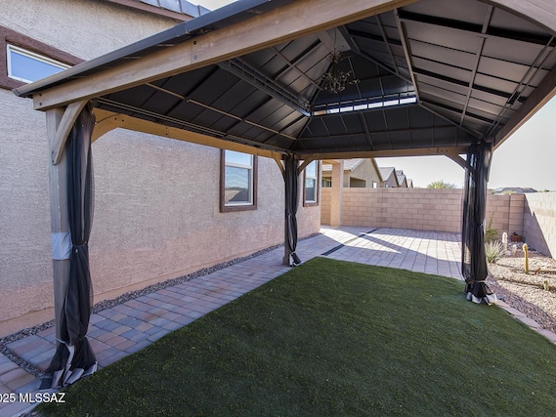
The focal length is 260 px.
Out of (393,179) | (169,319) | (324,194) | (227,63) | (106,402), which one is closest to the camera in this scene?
(106,402)

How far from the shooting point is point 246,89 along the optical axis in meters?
3.55

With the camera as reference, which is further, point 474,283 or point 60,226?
point 474,283

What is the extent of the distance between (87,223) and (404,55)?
3.53m

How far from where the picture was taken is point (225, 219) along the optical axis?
5.87 meters

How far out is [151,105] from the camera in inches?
127

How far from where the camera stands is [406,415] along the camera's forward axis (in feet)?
6.22

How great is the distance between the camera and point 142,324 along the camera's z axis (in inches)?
131

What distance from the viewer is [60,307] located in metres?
2.44

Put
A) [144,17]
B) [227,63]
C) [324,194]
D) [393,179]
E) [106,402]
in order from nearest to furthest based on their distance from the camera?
1. [106,402]
2. [227,63]
3. [144,17]
4. [324,194]
5. [393,179]

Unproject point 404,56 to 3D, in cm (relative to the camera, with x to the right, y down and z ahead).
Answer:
(136, -163, 272)

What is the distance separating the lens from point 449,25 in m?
1.78

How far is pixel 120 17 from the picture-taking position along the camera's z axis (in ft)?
12.7

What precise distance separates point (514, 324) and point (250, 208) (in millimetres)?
5222

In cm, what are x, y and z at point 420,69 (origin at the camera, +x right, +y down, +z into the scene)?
(148, -144, 262)

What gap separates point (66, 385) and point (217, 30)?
3.05 metres

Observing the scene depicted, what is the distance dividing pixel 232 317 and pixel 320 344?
1232mm

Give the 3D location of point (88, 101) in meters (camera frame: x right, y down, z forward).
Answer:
(-1.64, -0.94, 2.36)

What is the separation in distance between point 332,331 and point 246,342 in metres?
1.03

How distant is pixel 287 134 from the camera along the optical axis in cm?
525

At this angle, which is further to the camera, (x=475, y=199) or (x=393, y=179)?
(x=393, y=179)

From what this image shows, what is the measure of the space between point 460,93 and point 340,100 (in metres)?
2.00

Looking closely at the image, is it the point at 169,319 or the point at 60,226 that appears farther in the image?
the point at 169,319
